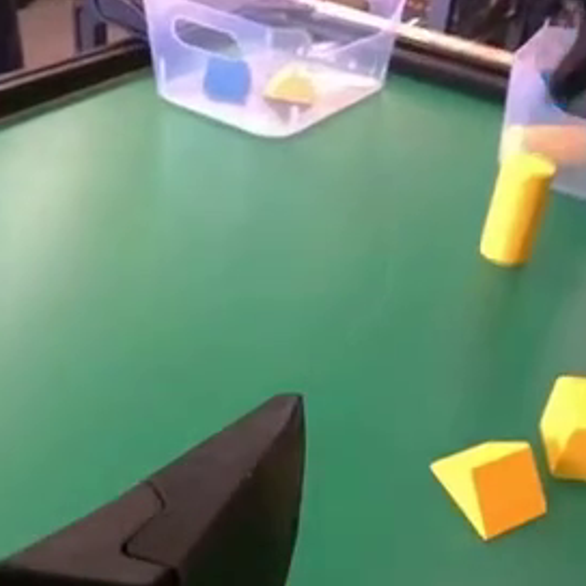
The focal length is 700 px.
### Suppose the yellow cube at (582, 427) is to be moved into the yellow wedge's column of the photo. Is the needed shift toward the right?
no

### To get the yellow cube at (582, 427) sliding away from the yellow wedge, which side of it do I hit, right or left, camera view?
left

### If pixels are streamed from the bottom row upward, does the yellow wedge arrive before the yellow cylinder at (518, 210)?
yes

### Suppose one were moved onto the camera's line of sight to the other, both keeping their distances. Which of the yellow cylinder at (518, 210) or the yellow wedge would do the blocking?
the yellow wedge

